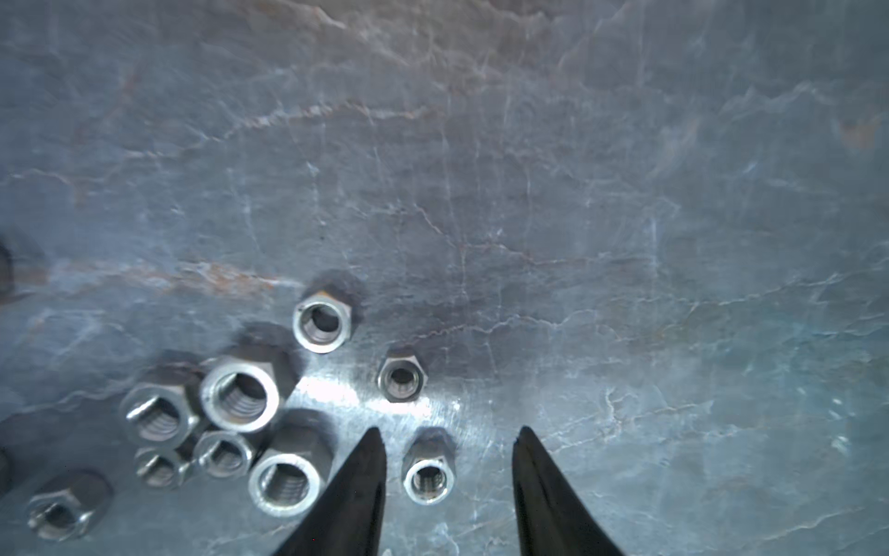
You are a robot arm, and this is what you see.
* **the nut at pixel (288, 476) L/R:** Left.
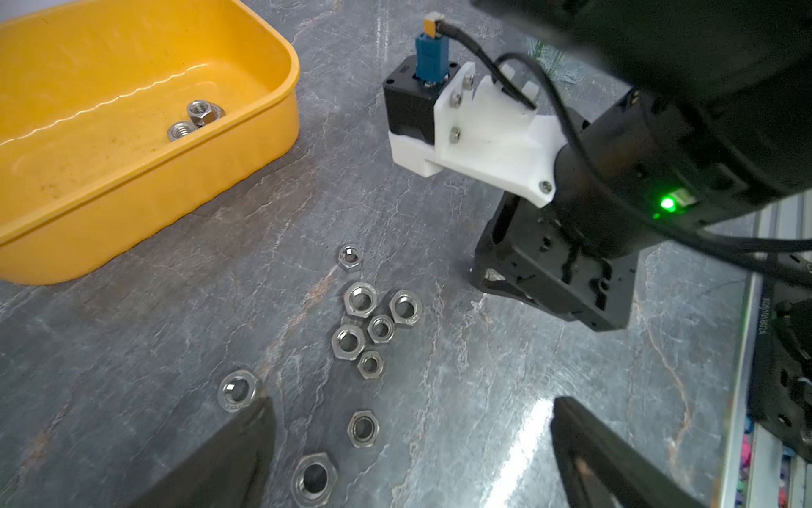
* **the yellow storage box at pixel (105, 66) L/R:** Left.
